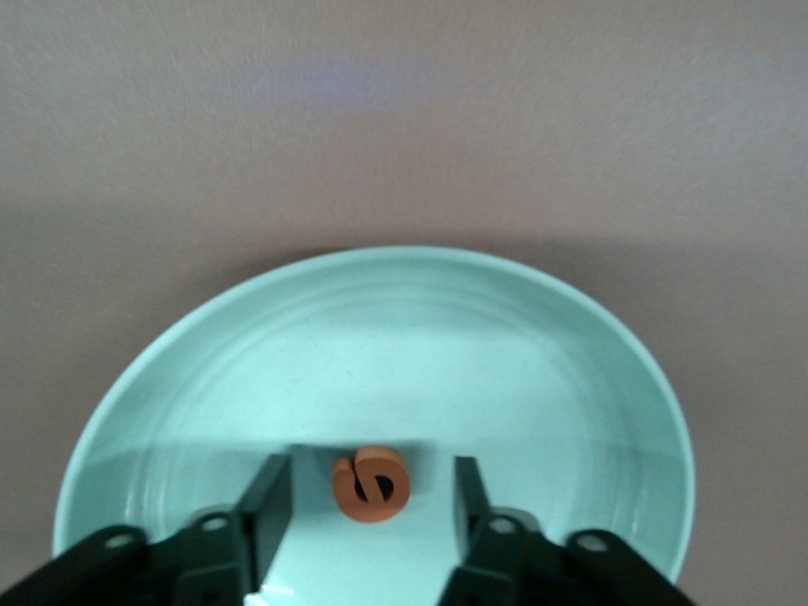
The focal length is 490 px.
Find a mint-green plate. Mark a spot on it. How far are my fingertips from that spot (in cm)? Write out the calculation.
Where the fingertips would meet: at (375, 482), depth ~ 16.4 cm
Mint-green plate: at (436, 354), depth ~ 15.8 cm
Ahead = object depth - fingertip depth = 15.8 - 16.4 = -0.6 cm
Right of the fingertips ~ 2.0 cm
Down from the fingertips ~ -4.4 cm
Straight-line distance = sqrt(ahead**2 + right**2 + down**2) = sqrt((-0.6)**2 + 2.0**2 + (-4.4)**2) = 4.9 cm
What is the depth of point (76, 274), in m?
0.145
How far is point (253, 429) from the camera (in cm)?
15.6
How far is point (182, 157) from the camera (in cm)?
14.0
